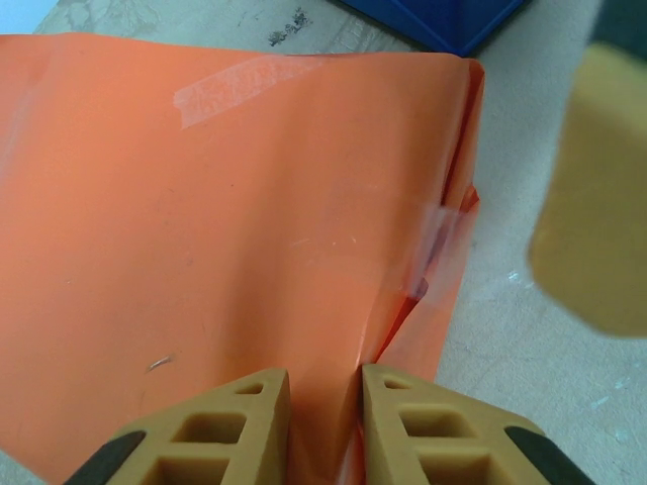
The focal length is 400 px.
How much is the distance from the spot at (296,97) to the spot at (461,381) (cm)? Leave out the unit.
11.0
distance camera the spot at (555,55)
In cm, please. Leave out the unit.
16.7
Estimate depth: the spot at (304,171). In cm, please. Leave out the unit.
10.6
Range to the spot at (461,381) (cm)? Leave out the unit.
13.8
